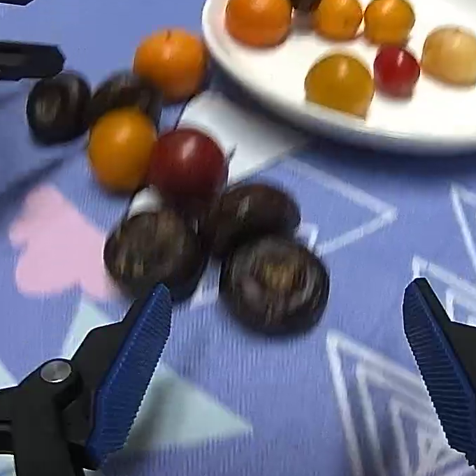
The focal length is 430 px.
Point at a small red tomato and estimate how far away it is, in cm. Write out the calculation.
Location: (396, 67)
Edges: (387, 95), (403, 49)
Span in the image = √((403 − 387)² + (95 − 49)²) = 49 px
Physical span ≈ 2.9 cm
Distance = focal length × physical span / span in the image = 430 × 2.9 / 49 = 25.4 cm
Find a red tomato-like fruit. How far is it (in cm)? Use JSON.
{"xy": [186, 168], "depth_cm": 18.2}
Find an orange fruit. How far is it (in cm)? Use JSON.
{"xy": [171, 58], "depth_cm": 23.8}
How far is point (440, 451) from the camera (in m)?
0.125
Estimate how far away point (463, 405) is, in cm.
7.1
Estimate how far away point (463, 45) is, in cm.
25.2
